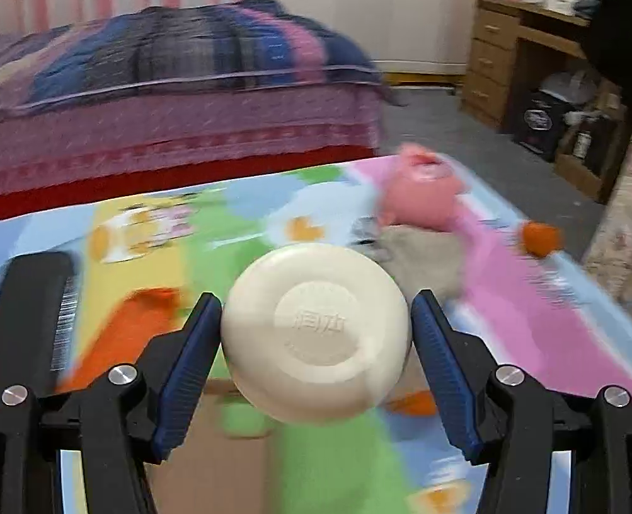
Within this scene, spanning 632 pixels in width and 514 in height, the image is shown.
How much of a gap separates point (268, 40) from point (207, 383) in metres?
0.985

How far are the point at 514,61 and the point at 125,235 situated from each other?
2.009 meters

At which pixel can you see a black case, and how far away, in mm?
[25,320], 239 mm

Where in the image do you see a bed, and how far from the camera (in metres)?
[113, 118], 0.872 metres

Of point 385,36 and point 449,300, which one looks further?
point 385,36

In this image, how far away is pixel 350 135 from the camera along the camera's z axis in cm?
108.3

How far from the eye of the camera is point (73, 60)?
858 mm

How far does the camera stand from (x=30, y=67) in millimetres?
875

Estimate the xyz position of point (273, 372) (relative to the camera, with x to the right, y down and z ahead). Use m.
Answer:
(-0.011, 0.032, 0.103)

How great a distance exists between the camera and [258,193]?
395mm

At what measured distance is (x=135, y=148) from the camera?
3.078ft

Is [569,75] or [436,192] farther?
[569,75]

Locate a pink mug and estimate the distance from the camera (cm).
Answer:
(419, 193), 33.0 cm

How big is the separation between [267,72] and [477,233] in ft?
2.532

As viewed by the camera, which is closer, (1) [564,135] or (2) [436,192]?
(2) [436,192]

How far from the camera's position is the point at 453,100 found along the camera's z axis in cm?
229.0

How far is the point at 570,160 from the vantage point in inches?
58.21

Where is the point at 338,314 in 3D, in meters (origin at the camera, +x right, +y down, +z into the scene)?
(0.007, 0.017, 0.112)

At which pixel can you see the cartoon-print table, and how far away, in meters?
[346, 446], 0.212 meters

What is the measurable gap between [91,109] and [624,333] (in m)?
1.125

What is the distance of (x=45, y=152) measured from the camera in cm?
85.4
